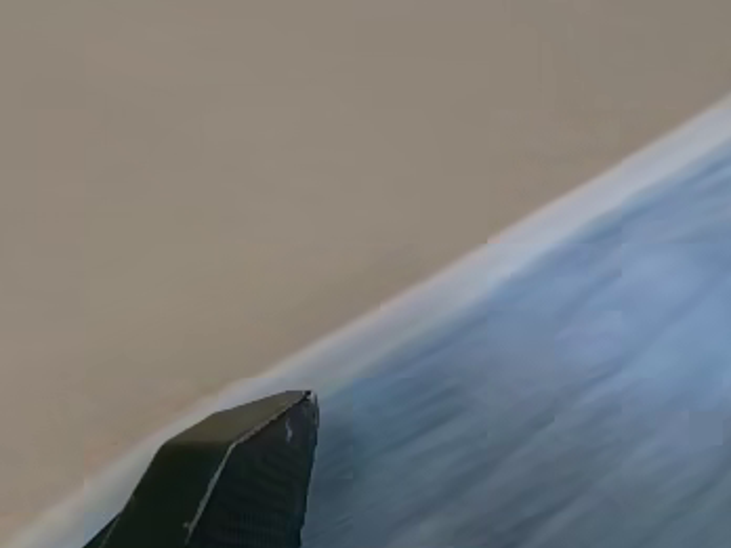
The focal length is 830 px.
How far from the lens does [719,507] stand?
101mm

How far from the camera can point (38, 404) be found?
0.394 ft

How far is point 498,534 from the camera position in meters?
0.100

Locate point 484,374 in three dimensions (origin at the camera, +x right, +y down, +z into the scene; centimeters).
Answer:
(1.7, 1.4, 11.4)

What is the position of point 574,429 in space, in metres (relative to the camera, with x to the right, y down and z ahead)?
(0.028, 0.021, 0.109)

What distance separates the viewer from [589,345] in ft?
0.381

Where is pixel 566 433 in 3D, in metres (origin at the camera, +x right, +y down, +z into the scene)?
(0.027, 0.022, 0.109)

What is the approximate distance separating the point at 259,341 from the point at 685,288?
0.210ft

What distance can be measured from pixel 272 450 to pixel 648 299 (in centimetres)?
6.4

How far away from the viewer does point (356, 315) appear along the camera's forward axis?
4.86 inches

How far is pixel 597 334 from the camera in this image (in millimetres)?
117

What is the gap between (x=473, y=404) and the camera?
0.111m

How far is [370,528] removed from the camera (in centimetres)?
10.1

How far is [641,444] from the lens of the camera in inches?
4.22
